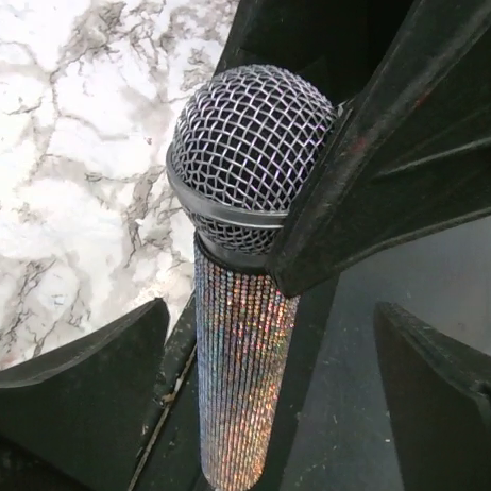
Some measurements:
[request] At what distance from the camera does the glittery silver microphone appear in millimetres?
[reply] 101 millimeters
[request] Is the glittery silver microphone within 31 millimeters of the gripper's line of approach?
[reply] nope
